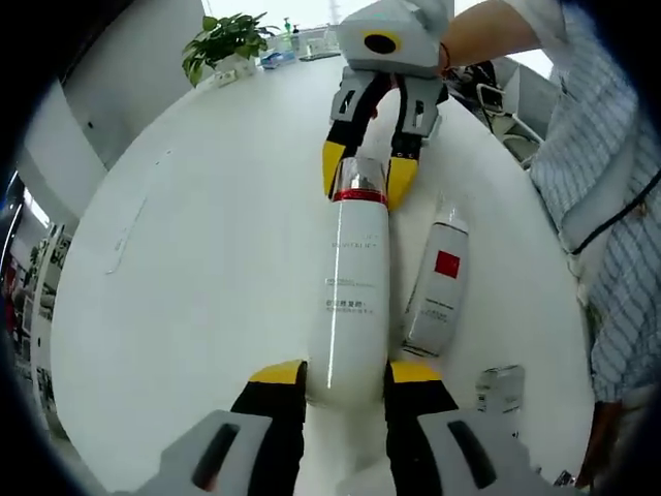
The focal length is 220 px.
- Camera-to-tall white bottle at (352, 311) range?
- 4 inches
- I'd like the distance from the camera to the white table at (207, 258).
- 7 inches
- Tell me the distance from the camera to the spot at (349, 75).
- 6 inches
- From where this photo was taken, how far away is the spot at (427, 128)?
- 5 inches
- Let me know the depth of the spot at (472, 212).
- 7 inches
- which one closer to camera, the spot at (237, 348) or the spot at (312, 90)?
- the spot at (237, 348)
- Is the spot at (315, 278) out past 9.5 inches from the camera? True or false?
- false
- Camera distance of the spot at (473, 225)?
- 7 inches
